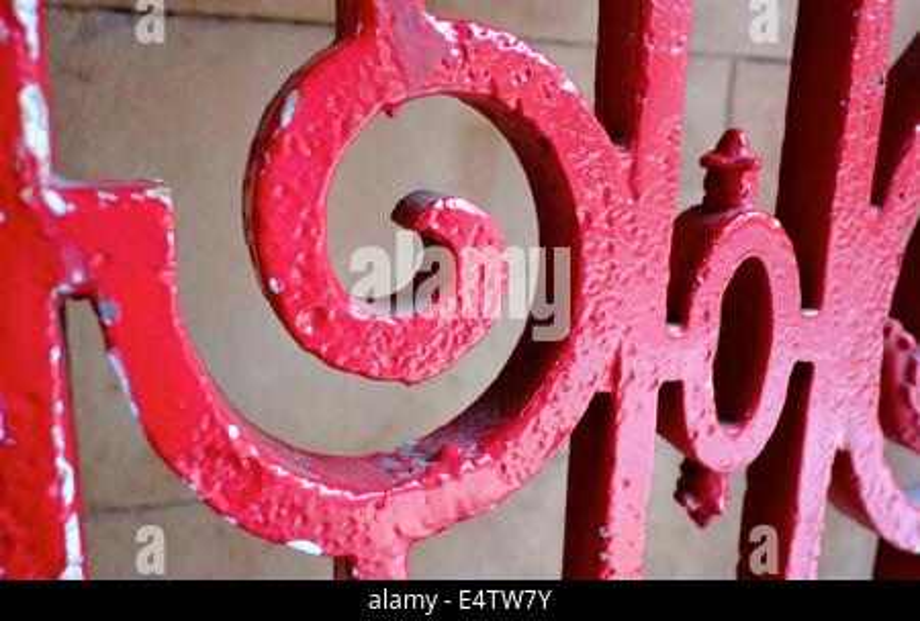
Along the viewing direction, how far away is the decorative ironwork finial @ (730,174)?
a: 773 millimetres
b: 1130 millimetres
a
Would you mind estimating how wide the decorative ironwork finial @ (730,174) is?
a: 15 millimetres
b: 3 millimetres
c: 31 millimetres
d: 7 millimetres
c
